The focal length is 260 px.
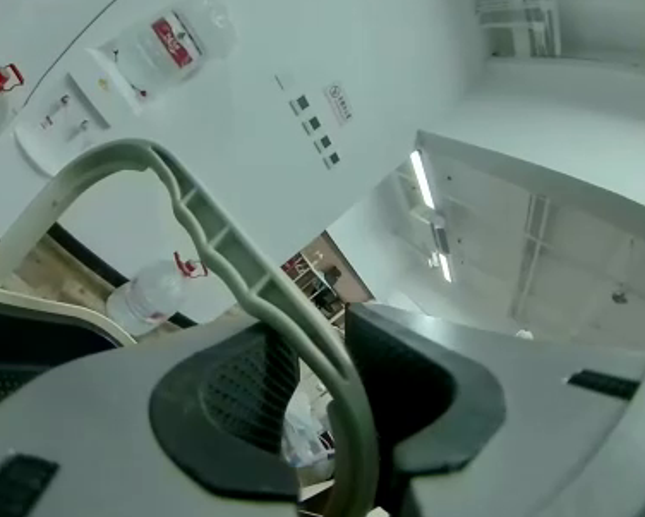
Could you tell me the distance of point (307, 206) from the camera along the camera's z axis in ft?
5.028

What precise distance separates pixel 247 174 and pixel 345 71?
77.2 cm

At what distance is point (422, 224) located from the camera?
15.031 feet

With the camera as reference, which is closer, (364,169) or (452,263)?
(364,169)

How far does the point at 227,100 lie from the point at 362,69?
778mm

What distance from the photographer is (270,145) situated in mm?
1196

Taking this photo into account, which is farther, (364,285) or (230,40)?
(364,285)

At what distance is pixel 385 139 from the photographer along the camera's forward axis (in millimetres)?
1517

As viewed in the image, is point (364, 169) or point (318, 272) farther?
point (318, 272)

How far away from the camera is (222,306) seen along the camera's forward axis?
5.444 ft

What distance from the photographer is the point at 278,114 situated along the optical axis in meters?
1.121

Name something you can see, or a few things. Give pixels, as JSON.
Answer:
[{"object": "handle", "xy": [204, 217]}]

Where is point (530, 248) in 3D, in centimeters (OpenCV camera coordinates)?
(304.4, 1.1, 326.2)

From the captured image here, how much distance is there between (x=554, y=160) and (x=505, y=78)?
42.01 inches

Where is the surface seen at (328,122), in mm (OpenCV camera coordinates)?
(34, -730, 1268)

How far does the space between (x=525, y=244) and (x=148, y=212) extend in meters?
4.437

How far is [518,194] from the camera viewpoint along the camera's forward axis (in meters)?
2.769

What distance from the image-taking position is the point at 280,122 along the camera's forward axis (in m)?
1.152
